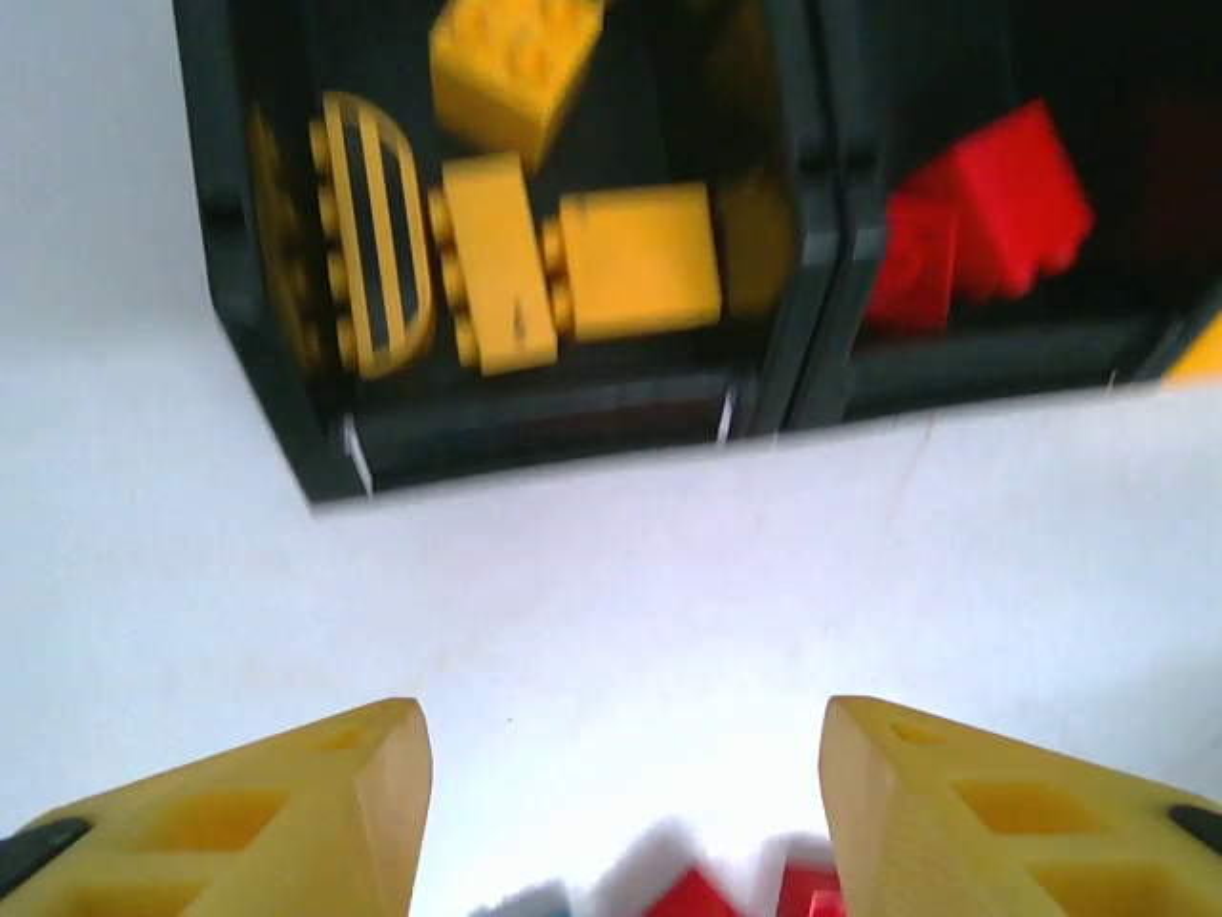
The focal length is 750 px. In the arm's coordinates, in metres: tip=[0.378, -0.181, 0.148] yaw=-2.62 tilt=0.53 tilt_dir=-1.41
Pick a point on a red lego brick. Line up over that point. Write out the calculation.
Red lego brick: at (1007, 176)
Spot straight below the gripper: (534, 596)
Gap right in the image ≈ 0.129 m
Gap up in the image ≈ 0.116 m
Image right, in the arm's axes = (cos(yaw), sin(yaw)) = (cos(-2.62), sin(-2.62)) = (-0.867, -0.498)
Image up, in the arm's axes = (-sin(yaw), cos(yaw)) = (0.498, -0.867)
Move = gap right × image right + gap up × image up = 0.129 × (-0.867, -0.498) + 0.116 × (0.498, -0.867) = (-0.054, -0.165) m
Target = tip + move = (0.378, -0.181) + (-0.054, -0.165) = (0.324, -0.346) m
Length of the move = √((-0.054)² + (-0.165)²) = 0.174 m
Already lined up (within 0.02 m)? 0.174 ≥ 0.02, so no
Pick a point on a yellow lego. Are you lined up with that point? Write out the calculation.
Yellow lego: at (631, 256)
Spot straight below the gripper: (534, 596)
Gap right in the image ≈ 0.021 m
Gap up in the image ≈ 0.089 m
Image right, in the arm's axes = (cos(yaw), sin(yaw)) = (cos(-2.62), sin(-2.62)) = (-0.867, -0.498)
Image up, in the arm's axes = (-sin(yaw), cos(yaw)) = (0.498, -0.867)
Move = gap right × image right + gap up × image up = 0.021 × (-0.867, -0.498) + 0.089 × (0.498, -0.867) = (0.026, -0.088) m
Target = tip + move = (0.378, -0.181) + (0.026, -0.088) = (0.404, -0.269) m
Length of the move = √(0.026² + (-0.088)²) = 0.092 m
Lined up (within 0.02 m)? 0.092 ≥ 0.02, so no
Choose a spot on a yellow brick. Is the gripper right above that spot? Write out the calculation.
Yellow brick: at (489, 268)
Spot straight below the gripper: (534, 596)
Gap right in the image ≈ -0.014 m
Gap up in the image ≈ 0.085 m
Image right, in the arm's axes = (cos(yaw), sin(yaw)) = (cos(-2.62), sin(-2.62)) = (-0.867, -0.498)
Image up, in the arm's axes = (-sin(yaw), cos(yaw)) = (0.498, -0.867)
Move = gap right × image right + gap up × image up = -0.014 × (-0.867, -0.498) + 0.085 × (0.498, -0.867) = (0.054, -0.067) m
Target = tip + move = (0.378, -0.181) + (0.054, -0.067) = (0.432, -0.248) m
Length of the move = √(0.054² + (-0.067)²) = 0.086 m
Lined up (within 0.02 m)? 0.086 ≥ 0.02, so no
